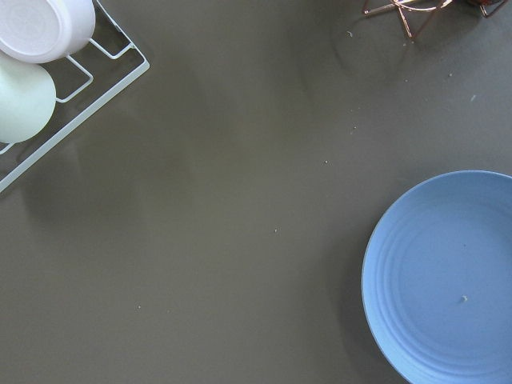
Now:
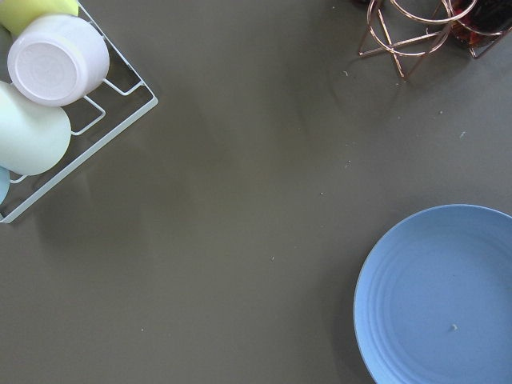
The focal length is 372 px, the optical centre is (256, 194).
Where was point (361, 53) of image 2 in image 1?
[366, 11]
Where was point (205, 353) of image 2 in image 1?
[206, 329]
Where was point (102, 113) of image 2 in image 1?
[90, 78]
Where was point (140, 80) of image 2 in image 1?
[129, 42]
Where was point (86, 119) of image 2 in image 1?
[73, 85]
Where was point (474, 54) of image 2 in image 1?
[484, 12]
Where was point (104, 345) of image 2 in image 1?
[99, 324]
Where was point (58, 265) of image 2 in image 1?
[48, 241]
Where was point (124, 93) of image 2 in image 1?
[113, 56]
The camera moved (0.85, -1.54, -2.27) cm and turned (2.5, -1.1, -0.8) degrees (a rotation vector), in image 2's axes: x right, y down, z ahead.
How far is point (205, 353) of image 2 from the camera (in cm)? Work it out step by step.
In image 1: (206, 329)
Lens distortion: small
With the camera's turn undone = (206, 329) rotated by (-2.5, 1.1, 0.8) degrees = (210, 347)
Disparity in y = 347 - 353 = -6 px, too small to triangulate
Depth ≈ 40.1 cm
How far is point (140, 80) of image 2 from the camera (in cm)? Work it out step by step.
In image 1: (129, 42)
Lens distortion: small
With the camera's turn undone = (129, 42) rotated by (-2.5, 1.1, 0.8) degrees = (141, 60)
Disparity in y = 60 - 80 = -20 px
Pixels from centre = 60 - 194 = -134 px
Depth = (focal length · move down - pixels from centre · move ahead) / disparity = (372 · (-1.54) - (-134) · (-2.27)) / (-20) = (-572.88 - 304.18) / (-20) = -877.06 / (-20) = 43.9 cm
